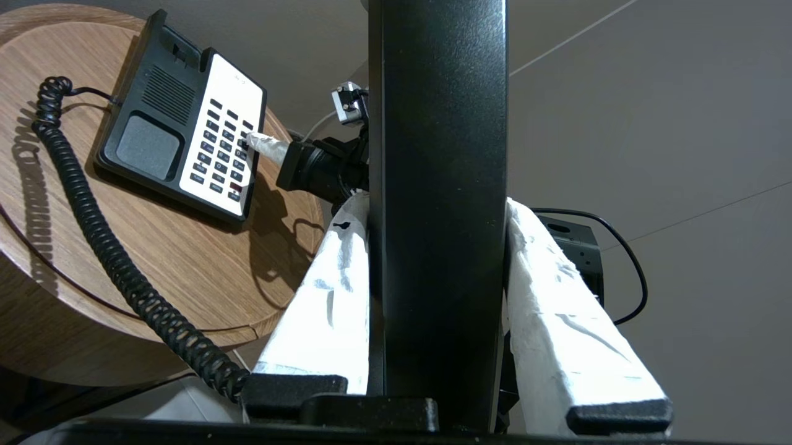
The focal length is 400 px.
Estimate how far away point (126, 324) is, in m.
0.340
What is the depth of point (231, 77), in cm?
51.3
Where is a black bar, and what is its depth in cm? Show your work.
Pixel: (438, 65)
Opposite edges: (370, 215), (504, 215)
Span in the image = 504 - 370 = 134 px
Real span: about 4.0 cm
Distance = focal length * real span / span in the image = 400 * 4.0 / 134 = 11.9 cm
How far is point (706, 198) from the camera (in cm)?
84.6
